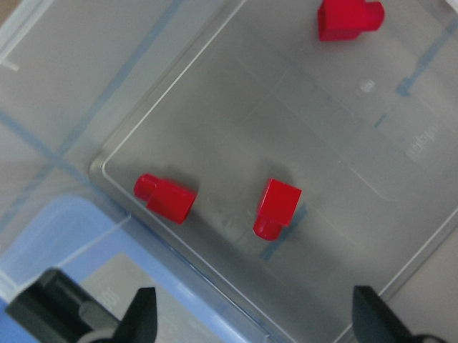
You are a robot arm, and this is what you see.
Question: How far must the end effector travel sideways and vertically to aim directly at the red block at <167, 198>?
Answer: 2.8 inches to the left; 0.7 inches up

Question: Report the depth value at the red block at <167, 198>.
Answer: 12.3 inches

